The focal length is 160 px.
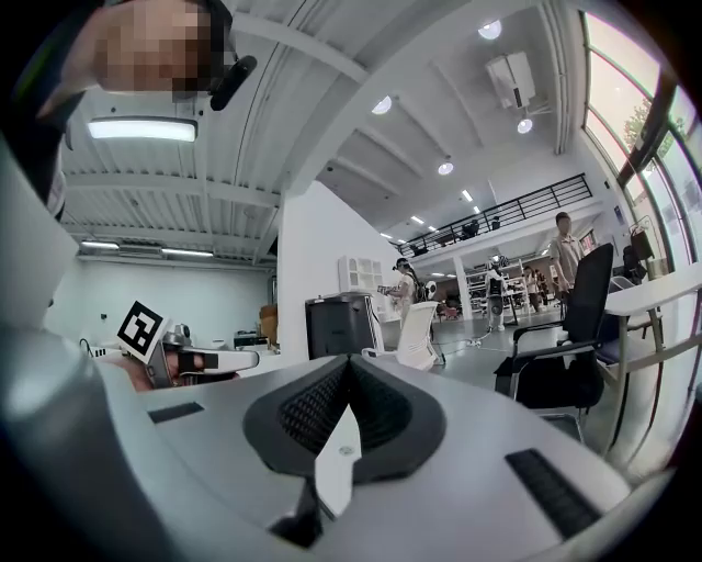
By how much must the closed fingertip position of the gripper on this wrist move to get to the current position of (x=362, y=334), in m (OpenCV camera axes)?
(0.102, 0.485, 1.386)

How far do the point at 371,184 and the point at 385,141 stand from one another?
6.246 feet

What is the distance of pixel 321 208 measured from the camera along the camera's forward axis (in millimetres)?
3163

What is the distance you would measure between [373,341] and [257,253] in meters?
3.370

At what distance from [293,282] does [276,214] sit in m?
1.280

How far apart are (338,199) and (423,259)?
432.2cm

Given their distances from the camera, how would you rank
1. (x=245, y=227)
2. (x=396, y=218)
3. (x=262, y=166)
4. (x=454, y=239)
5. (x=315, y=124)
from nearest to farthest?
(x=315, y=124)
(x=262, y=166)
(x=245, y=227)
(x=454, y=239)
(x=396, y=218)

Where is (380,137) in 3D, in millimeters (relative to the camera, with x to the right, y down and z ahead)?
(907, -4528, 4456)

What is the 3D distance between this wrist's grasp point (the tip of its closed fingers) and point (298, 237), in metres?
1.870

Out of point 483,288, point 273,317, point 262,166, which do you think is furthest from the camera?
point 483,288

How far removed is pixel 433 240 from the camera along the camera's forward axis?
628.2cm

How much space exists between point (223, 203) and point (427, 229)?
8326 mm

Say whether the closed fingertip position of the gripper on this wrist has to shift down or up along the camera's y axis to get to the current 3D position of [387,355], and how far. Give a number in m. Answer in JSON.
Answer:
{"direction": "down", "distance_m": 0.494}

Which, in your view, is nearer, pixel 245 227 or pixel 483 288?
pixel 245 227

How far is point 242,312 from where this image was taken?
3.897 metres

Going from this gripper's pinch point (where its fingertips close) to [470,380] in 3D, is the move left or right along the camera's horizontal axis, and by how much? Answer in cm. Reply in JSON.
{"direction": "right", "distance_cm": 123.7}

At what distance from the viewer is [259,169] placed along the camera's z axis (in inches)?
66.48

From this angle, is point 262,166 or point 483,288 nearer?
point 262,166

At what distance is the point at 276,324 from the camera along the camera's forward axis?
7.444ft

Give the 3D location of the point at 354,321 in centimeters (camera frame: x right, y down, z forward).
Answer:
(2.3, 40.0, 145.6)

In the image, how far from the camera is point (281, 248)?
1.673 meters

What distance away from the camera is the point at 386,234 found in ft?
27.535

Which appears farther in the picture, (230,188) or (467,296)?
(467,296)

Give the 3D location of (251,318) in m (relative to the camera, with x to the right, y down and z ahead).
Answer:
(-2.697, 1.140, 3.990)

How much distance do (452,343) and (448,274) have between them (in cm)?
458.4

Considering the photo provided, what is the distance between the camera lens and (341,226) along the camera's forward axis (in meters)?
3.364

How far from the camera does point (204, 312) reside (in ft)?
10.891
